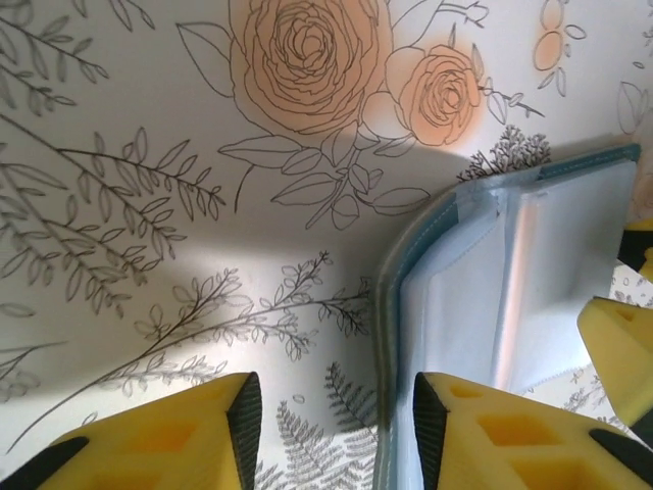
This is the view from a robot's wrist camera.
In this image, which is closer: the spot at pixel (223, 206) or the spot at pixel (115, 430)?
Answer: spot at pixel (115, 430)
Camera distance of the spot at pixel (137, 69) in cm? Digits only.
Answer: 7.5
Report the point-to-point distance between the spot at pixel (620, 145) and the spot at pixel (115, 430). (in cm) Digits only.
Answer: 19.4
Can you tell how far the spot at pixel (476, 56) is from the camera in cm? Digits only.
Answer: 11.1
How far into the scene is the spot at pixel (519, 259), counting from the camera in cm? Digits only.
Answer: 13.8
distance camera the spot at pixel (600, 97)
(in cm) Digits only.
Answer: 14.2
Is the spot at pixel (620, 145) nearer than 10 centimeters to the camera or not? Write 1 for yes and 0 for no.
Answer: 0
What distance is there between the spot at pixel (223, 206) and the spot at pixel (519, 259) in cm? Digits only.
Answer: 10.2
